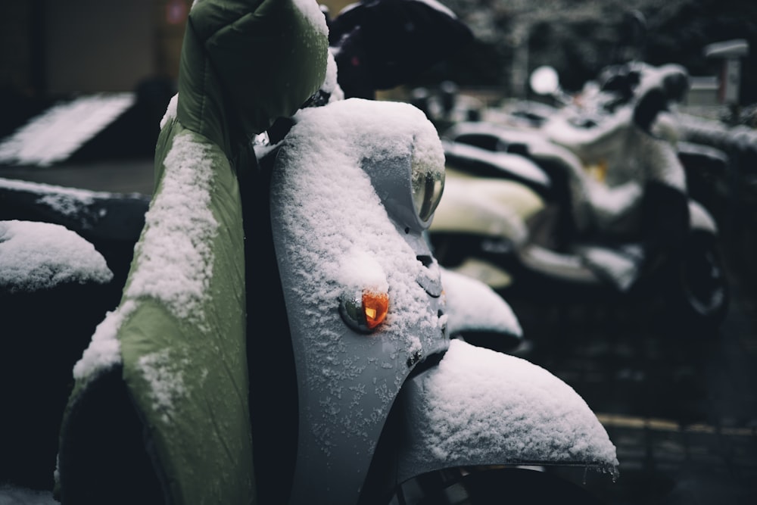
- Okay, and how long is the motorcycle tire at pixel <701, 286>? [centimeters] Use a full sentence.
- Taking its longest dimension, the motorcycle tire at pixel <701, 286> measures about 40.7 cm.
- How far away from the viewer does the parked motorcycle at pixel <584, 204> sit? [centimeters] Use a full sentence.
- The distance between the lens and the parked motorcycle at pixel <584, 204> is 439.7 cm.
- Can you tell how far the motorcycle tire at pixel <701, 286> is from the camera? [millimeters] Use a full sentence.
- The distance from the camera to the motorcycle tire at pixel <701, 286> is 4360 mm.
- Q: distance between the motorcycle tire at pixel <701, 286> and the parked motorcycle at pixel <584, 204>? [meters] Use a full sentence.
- The estimated distance from the parked motorcycle at pixel <584, 204> to the motorcycle tire at pixel <701, 286> is 0.593 m.
